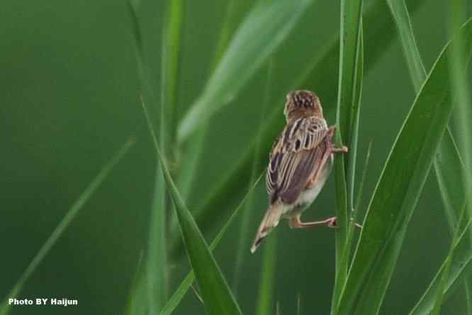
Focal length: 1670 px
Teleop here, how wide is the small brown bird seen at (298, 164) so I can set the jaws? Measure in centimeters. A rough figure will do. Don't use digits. four centimetres
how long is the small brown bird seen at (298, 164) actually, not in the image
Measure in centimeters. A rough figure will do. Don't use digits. ten centimetres
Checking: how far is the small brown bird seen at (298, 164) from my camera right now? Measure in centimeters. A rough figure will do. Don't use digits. ninety-seven centimetres
